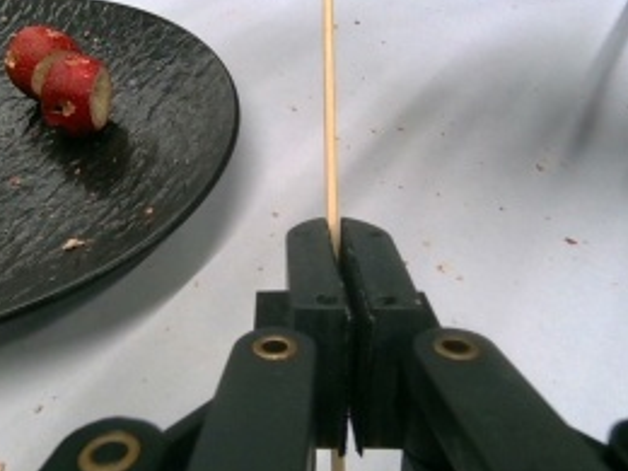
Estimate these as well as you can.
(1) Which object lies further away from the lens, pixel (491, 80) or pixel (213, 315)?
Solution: Pixel (491, 80).
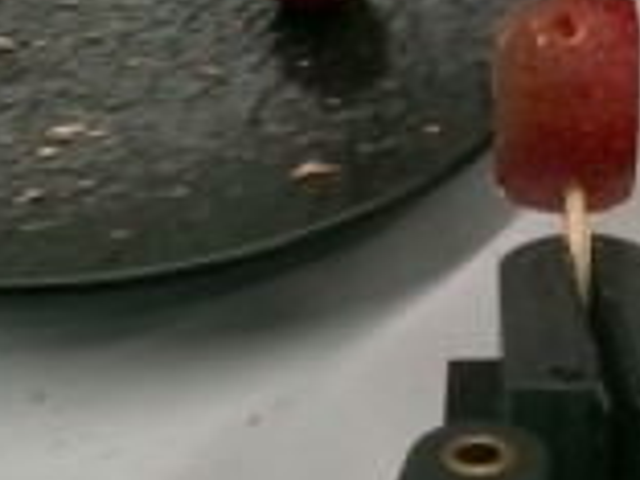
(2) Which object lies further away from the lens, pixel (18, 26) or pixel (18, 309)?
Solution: Pixel (18, 26).
